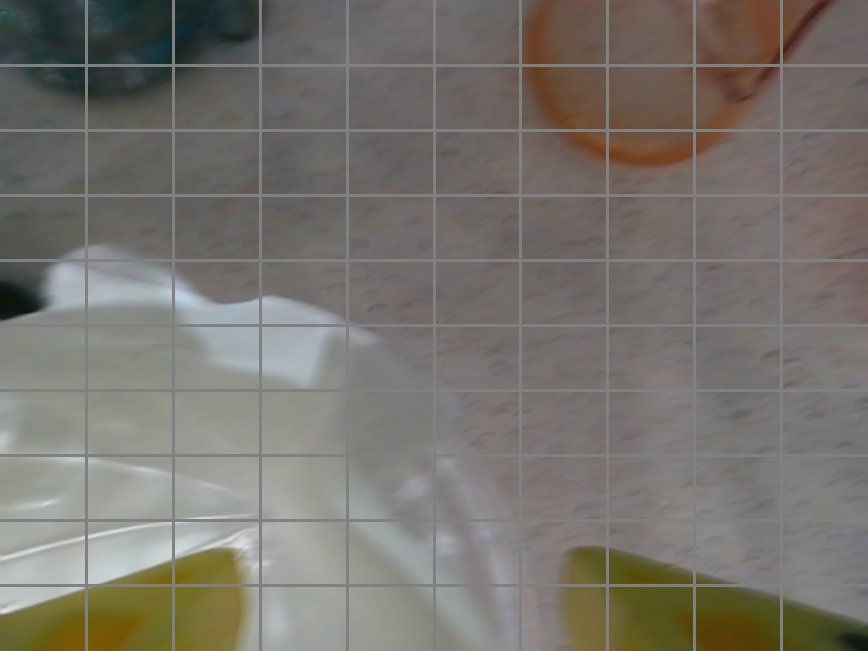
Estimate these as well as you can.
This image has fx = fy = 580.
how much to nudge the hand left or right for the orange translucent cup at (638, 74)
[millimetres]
right by 110 millimeters

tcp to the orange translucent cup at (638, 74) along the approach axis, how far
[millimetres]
229 millimeters

